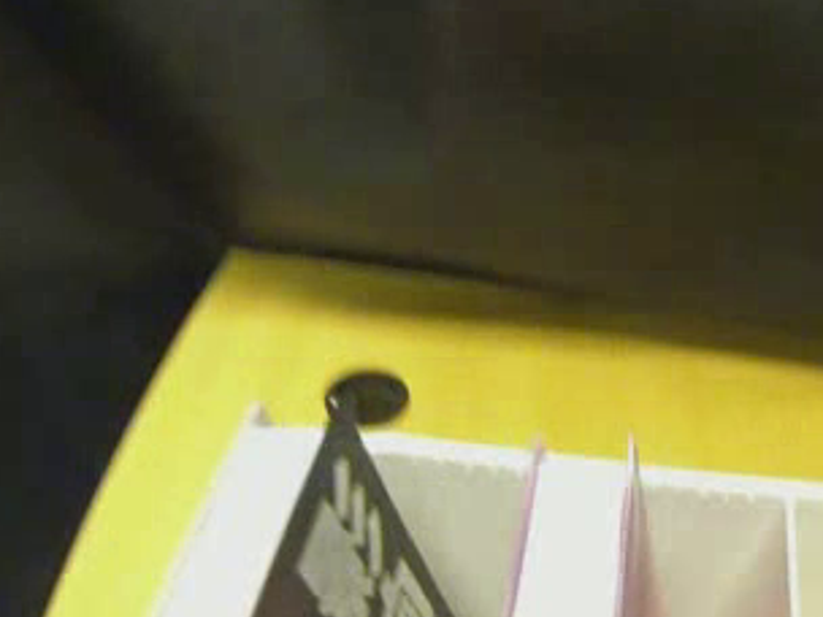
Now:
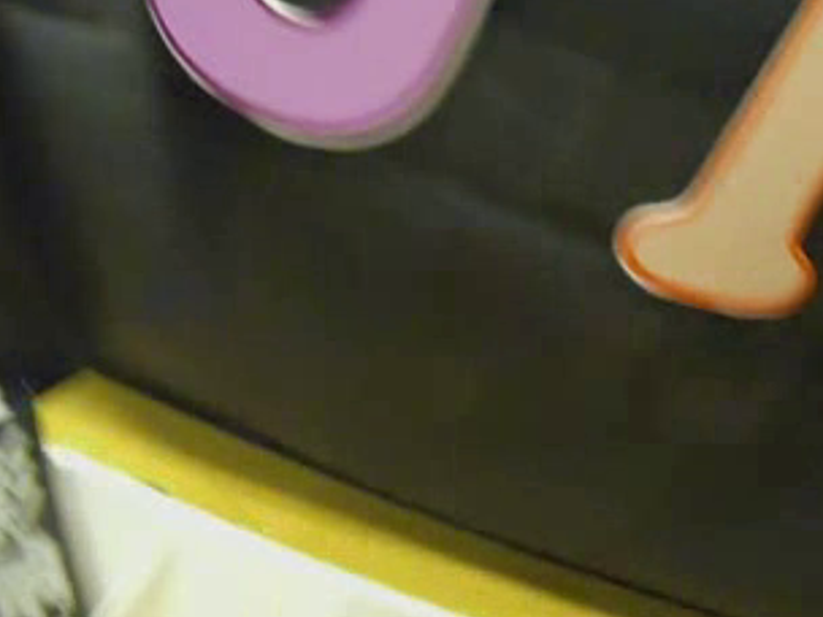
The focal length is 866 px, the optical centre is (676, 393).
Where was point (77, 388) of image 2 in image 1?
[226, 276]
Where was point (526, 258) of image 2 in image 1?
out of view
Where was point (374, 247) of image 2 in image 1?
[631, 40]
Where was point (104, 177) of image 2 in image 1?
[213, 33]
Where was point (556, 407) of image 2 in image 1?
out of view
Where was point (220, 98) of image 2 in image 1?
out of view
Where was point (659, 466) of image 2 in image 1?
out of view
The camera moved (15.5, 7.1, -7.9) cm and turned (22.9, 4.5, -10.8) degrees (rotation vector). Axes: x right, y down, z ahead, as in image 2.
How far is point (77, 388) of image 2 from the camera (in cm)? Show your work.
Same point in image 1: (226, 276)
Lens distortion: too large to triangulate
Depth ~ 66.1 cm
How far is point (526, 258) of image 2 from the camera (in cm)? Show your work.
Same point in image 1: out of view, so can't triangulate
Depth ~ 50.9 cm
